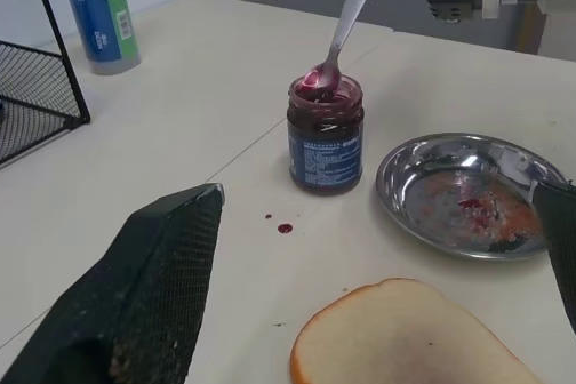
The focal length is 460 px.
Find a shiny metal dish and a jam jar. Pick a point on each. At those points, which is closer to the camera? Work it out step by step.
Shiny metal dish: pixel (457, 189), depth: about 35.0 cm
Jam jar: pixel (325, 126), depth: about 31.6 cm
Compare the depths: 31.6 < 35.0
Closer to the camera: jam jar
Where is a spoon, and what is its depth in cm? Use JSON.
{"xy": [322, 79], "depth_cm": 32.7}
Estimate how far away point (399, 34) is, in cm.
65.6
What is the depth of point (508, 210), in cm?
33.1
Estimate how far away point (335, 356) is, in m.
0.231
